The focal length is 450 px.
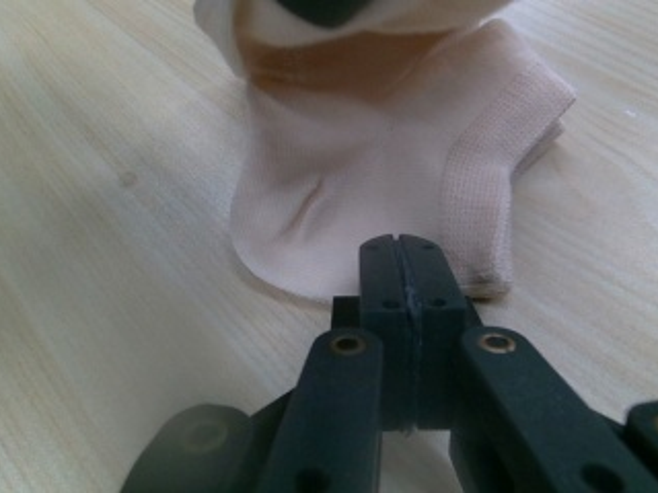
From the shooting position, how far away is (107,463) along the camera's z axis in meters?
0.102

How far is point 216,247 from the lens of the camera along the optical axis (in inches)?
5.04

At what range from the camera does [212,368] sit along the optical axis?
11.0 cm

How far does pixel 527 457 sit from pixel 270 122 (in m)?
0.124

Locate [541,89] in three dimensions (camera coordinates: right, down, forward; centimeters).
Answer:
(5.7, -4.2, 11.6)

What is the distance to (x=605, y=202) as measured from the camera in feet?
0.403

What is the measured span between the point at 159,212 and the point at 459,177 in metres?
0.087

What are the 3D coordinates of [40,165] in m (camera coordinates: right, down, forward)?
(-0.094, -0.027, 0.151)

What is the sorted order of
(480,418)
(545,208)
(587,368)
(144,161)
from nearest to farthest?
1. (480,418)
2. (587,368)
3. (545,208)
4. (144,161)

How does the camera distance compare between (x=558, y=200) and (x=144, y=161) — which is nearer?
(x=558, y=200)

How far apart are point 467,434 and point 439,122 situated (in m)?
0.085

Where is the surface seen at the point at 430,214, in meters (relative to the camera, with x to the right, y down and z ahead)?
(0.025, -0.008, 0.109)

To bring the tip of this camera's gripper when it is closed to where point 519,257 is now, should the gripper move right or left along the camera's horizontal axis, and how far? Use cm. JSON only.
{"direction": "right", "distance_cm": 3.5}

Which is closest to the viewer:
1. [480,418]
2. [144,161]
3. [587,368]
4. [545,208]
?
[480,418]

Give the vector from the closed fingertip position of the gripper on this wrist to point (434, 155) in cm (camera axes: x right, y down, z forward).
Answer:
(1.2, -3.3, 0.5)

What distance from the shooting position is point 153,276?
0.411 ft

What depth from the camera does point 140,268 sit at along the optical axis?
127 millimetres

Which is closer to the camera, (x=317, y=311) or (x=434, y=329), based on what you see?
(x=434, y=329)

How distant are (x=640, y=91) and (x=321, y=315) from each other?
13.1cm

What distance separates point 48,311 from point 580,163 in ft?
0.517

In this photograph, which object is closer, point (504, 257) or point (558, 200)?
point (504, 257)

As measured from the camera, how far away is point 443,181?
11.1cm

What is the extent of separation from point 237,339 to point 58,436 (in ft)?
0.148

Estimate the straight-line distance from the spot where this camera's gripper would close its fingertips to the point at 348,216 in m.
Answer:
0.020

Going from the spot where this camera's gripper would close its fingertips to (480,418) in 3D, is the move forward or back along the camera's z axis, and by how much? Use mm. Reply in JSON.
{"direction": "back", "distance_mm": 54}

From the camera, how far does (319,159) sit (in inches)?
5.07

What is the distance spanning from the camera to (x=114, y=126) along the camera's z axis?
0.157m
